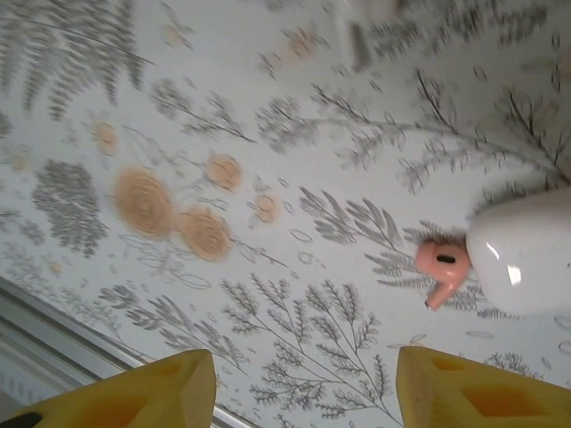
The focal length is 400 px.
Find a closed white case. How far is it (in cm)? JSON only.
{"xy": [552, 244], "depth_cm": 13.2}
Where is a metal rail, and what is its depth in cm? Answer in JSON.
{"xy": [36, 327], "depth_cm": 30.1}
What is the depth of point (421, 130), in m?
0.154
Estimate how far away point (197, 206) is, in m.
0.205
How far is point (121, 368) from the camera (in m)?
0.279
